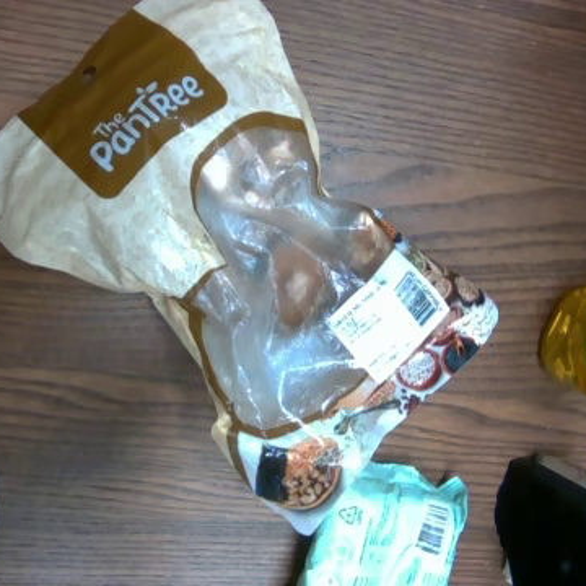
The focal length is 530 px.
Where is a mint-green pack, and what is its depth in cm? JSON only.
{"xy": [393, 526], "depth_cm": 25.9}
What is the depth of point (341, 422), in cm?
23.6
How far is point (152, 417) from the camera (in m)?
0.257
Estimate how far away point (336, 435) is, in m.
0.236
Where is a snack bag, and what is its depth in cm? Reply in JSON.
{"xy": [139, 186], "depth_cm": 20.0}
